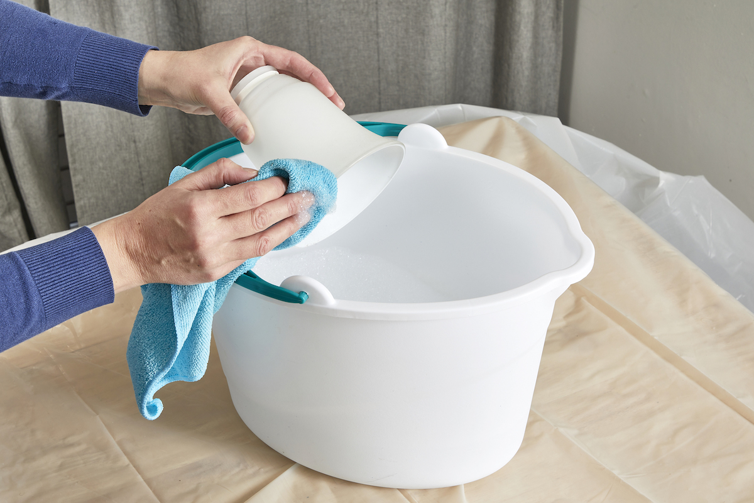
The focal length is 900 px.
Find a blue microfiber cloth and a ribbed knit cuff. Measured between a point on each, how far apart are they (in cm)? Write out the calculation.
Blue microfiber cloth: at (196, 306), depth ≈ 80.6 cm
Ribbed knit cuff: at (69, 275), depth ≈ 75.7 cm
Offset across the image ≈ 10.0 cm
Depth offset = 80.6 - 75.7 = 4.9 cm
Straight-line distance = sqrt(offset across the image^2 + depth offset^2) = sqrt(10.0^2 + 4.9^2) = 11.1 cm
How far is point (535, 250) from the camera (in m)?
0.95
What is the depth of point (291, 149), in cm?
86.0
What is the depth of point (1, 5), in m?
0.93
